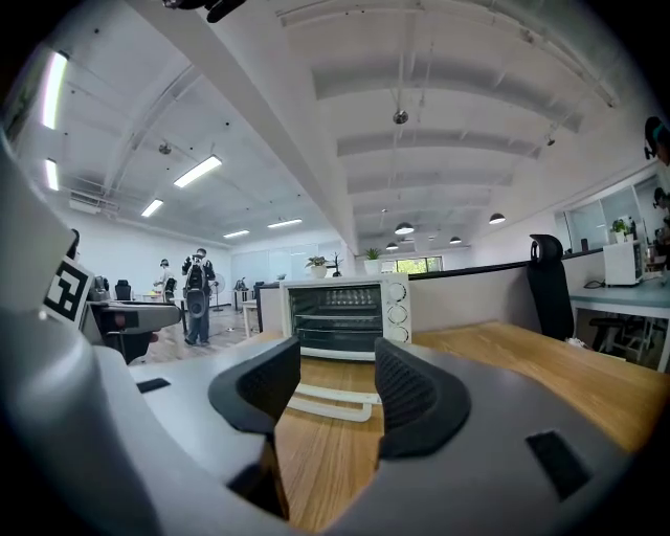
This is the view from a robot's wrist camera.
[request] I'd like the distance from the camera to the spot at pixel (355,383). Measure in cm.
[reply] 33.0 centimeters
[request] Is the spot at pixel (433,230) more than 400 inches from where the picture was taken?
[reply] no
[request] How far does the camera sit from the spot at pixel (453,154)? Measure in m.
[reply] 2.628 meters
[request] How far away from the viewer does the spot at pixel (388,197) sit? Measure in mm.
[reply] 4273 millimeters
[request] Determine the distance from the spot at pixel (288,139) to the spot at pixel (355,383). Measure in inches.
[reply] 60.8 inches
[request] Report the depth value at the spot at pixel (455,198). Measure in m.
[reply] 4.114 meters
